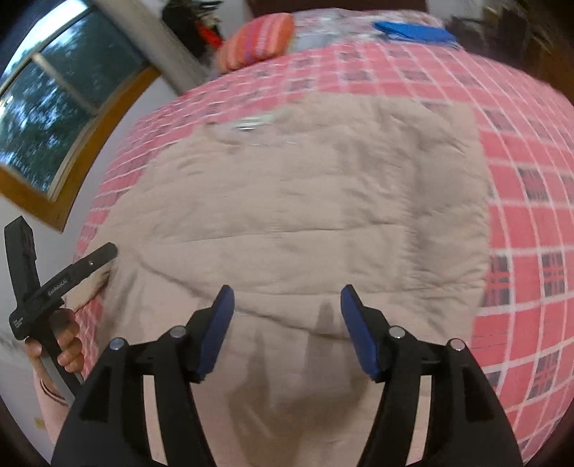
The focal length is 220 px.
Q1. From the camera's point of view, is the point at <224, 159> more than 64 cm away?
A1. no

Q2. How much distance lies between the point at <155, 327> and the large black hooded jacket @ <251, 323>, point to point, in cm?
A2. no large black hooded jacket in view

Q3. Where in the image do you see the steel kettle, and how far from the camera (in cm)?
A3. can't see any steel kettle

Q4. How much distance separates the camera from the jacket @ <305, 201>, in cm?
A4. 19

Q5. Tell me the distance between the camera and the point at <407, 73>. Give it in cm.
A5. 23

